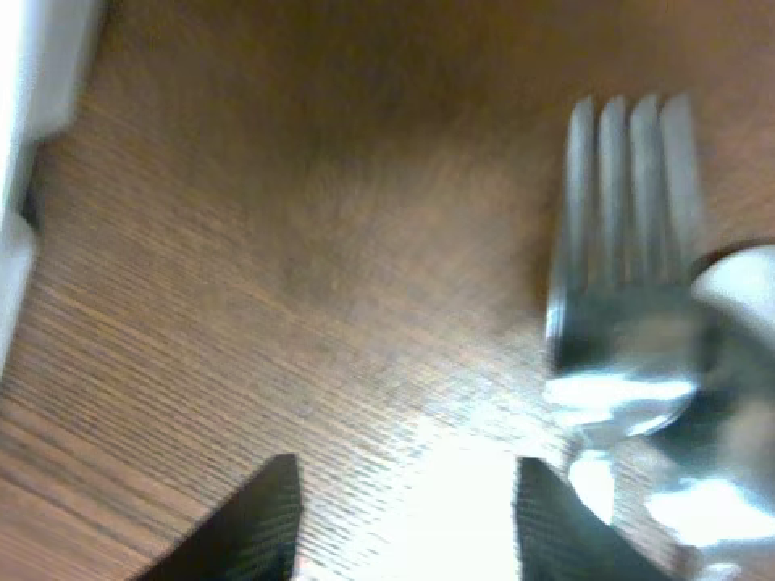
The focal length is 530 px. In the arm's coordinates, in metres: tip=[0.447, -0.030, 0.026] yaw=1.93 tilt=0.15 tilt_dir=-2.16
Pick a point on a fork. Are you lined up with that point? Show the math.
Fork: at (624, 312)
Spot straight below the gripper: (413, 395)
Gap right in the picture ≈ 0.043 m
Gap up in the picture ≈ 0.026 m
Picture right, in the arm's axes = (cos(yaw), sin(yaw)) = (cos(1.93), sin(1.93)) = (-0.352, 0.936)
Picture up, in the arm's axes = (-sin(yaw), cos(yaw)) = (-0.936, -0.352)
Move = gap right × picture right + gap up × picture up = 0.043 × (-0.352, 0.936) + 0.026 × (-0.936, -0.352) = (-0.039, 0.031) m
Goal = tip + move = (0.447, -0.030) + (-0.039, 0.031) = (0.408, 0.001) m
Distance to move = √((-0.039)² + 0.031²) = 0.050 m
Lined up (within 0.02 m)? 0.050 ≥ 0.02, so no
